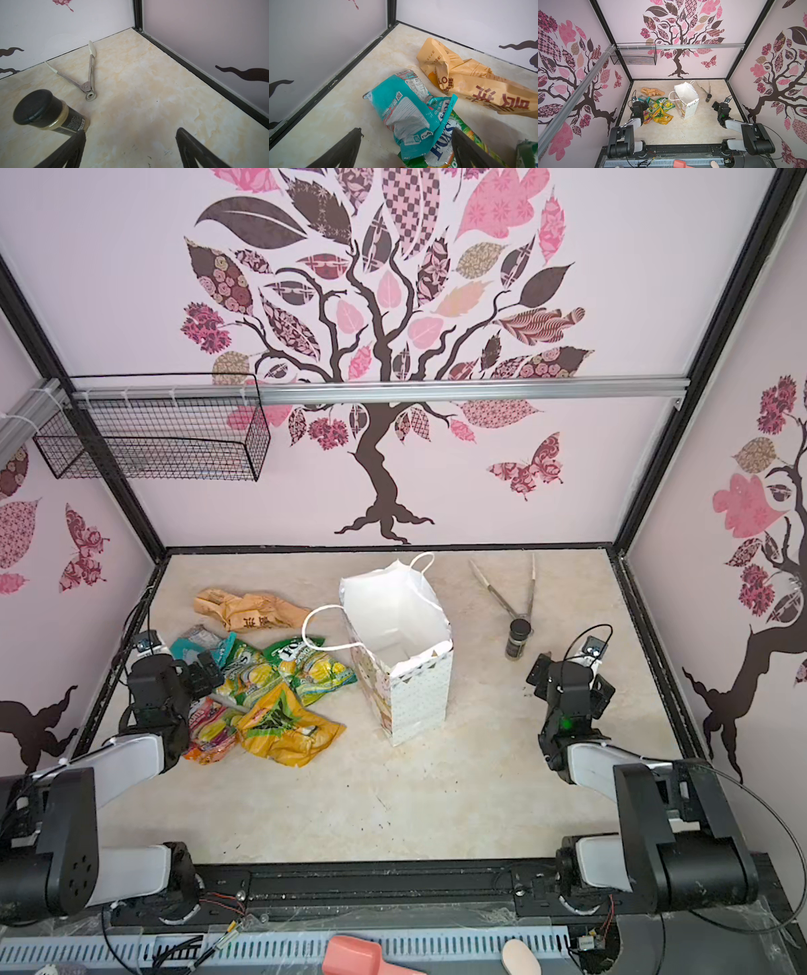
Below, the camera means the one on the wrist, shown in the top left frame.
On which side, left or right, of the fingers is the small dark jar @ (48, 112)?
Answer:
Pretty sure it's left.
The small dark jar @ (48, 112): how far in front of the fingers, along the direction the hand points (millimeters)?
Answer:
Something like 24 millimeters.
